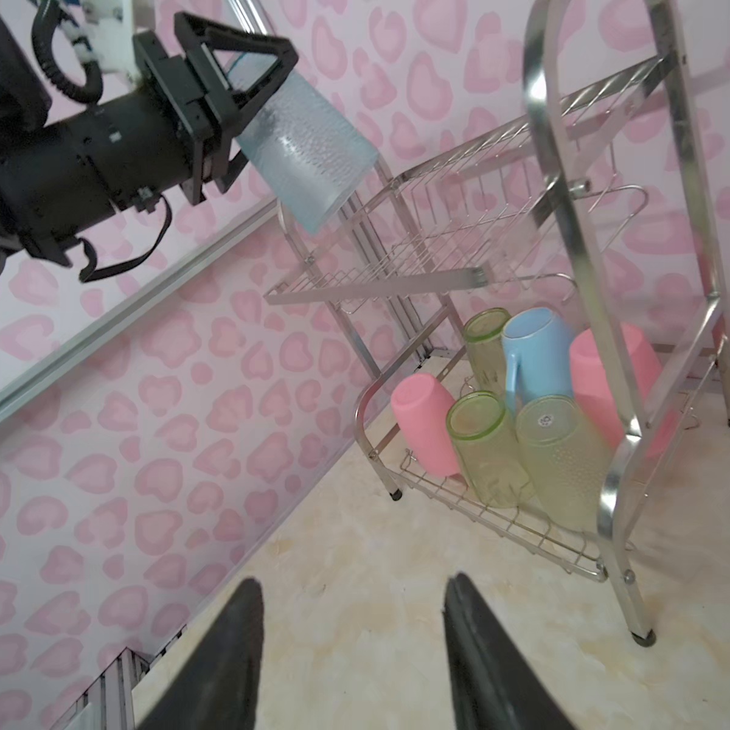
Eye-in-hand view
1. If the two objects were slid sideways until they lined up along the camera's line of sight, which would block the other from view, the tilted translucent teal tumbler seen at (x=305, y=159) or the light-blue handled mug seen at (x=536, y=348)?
The tilted translucent teal tumbler
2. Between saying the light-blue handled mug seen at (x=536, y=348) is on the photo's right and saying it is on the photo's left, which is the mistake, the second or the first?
The second
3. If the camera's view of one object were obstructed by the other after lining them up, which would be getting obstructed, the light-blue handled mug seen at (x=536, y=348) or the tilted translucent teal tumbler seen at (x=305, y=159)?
The light-blue handled mug
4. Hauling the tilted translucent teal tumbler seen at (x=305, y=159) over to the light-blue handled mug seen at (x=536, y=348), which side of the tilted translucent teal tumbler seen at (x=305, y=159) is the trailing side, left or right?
Left
